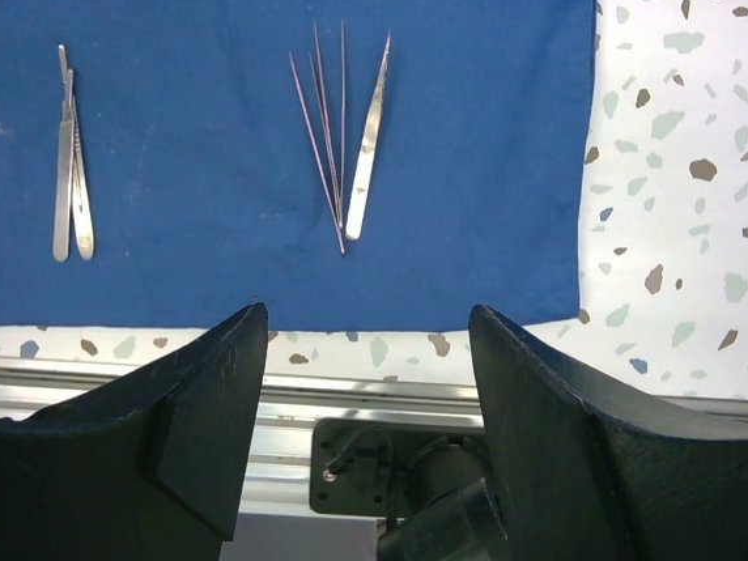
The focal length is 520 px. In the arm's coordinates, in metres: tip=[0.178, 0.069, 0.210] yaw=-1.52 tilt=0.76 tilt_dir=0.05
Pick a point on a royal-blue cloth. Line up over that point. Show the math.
Royal-blue cloth: pixel (181, 25)
Where the gripper would land: (372, 247)
Offset right in the image: about -0.120 m
Offset up in the image: about 0.140 m
Image right, in the arm's axes = (cos(yaw), sin(yaw)) = (cos(-1.52), sin(-1.52)) = (0.051, -0.999)
Image up, in the arm's axes = (-sin(yaw), cos(yaw)) = (0.999, 0.051)
Move = offset right * image right + offset up * image up = -0.120 * (0.051, -0.999) + 0.140 * (0.999, 0.051) = (0.134, 0.127) m
New position = tip + move = (0.178, 0.069) + (0.134, 0.127) = (0.312, 0.196) m
Distance to move = sqrt(0.134^2 + 0.127^2) = 0.185 m
Already lined up (within 0.02 m)? 0.185 >= 0.02, so no
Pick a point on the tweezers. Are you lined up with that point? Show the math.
Tweezers: pixel (72, 195)
Where the gripper would land: (372, 247)
Offset right in the image: about -0.198 m
Offset up in the image: about 0.035 m
Image right, in the arm's axes = (cos(yaw), sin(yaw)) = (cos(-1.52), sin(-1.52)) = (0.051, -0.999)
Image up, in the arm's axes = (-sin(yaw), cos(yaw)) = (0.999, 0.051)
Move = offset right * image right + offset up * image up = -0.198 * (0.051, -0.999) + 0.035 * (0.999, 0.051) = (0.025, 0.200) m
New position = tip + move = (0.178, 0.069) + (0.025, 0.200) = (0.203, 0.269) m
Distance to move = sqrt(0.025^2 + 0.200^2) = 0.202 m
Lined up (within 0.02 m)? 0.202 >= 0.02, so no
